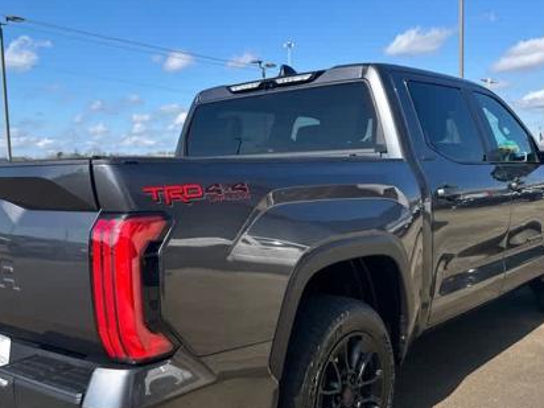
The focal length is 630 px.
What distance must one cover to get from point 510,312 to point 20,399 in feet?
17.1

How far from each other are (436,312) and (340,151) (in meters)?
1.06

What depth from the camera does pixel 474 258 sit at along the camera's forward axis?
398cm

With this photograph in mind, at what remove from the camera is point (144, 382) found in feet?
6.29

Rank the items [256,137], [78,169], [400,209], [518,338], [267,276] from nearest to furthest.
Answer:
[78,169]
[267,276]
[400,209]
[256,137]
[518,338]

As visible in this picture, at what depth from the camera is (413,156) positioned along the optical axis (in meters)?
3.48

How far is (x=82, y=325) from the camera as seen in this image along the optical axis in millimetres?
1981

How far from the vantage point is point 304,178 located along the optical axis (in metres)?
2.59

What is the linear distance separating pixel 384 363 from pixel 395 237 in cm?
62

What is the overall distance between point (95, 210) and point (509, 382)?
332 cm

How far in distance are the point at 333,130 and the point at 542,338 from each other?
112 inches

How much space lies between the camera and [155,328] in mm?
1942

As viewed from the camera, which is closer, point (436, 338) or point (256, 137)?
point (256, 137)

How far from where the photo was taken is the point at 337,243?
8.73 feet

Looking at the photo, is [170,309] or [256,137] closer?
[170,309]

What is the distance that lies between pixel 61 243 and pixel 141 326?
15.1 inches

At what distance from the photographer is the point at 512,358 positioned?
4748 mm

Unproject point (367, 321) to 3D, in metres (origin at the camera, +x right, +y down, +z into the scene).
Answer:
(0.43, 0.54, 2.89)

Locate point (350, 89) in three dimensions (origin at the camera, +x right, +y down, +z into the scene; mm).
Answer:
(440, -646, 3676)

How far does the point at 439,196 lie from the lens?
139 inches

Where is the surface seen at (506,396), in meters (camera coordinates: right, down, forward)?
(1.45, 1.20, 3.97)

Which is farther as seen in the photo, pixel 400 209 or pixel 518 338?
pixel 518 338

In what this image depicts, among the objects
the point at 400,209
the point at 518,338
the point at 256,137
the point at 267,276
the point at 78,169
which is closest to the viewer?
the point at 78,169
